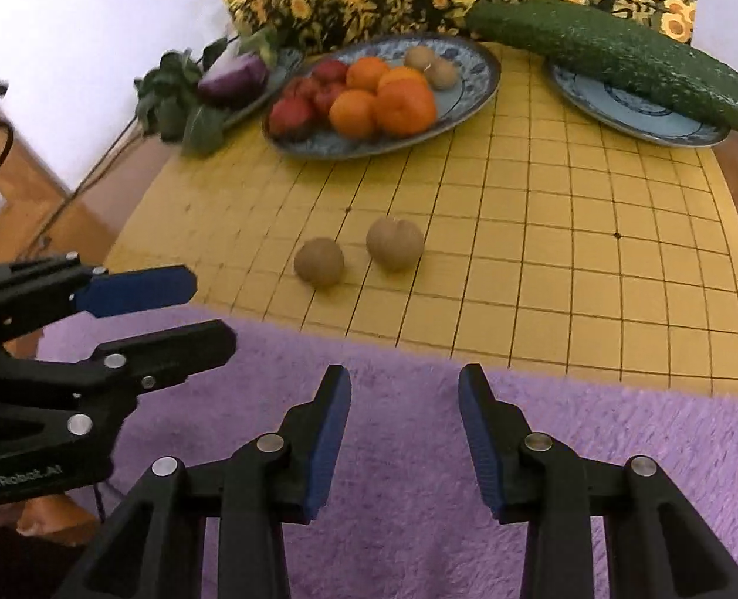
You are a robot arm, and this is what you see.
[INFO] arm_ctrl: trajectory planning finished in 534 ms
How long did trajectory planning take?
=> Trajectory planning took 534 ms.
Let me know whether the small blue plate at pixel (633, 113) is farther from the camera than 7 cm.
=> yes
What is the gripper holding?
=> The gripper isn't holding anything; its jaws are open and empty.
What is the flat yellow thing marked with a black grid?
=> It looks like a board for a game such as Go.
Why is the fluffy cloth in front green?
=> The fluffy cloth in front is purple, not green.
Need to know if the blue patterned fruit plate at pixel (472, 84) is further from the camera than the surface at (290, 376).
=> yes
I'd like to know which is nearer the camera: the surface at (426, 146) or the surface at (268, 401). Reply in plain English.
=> The surface at (268, 401), I think.
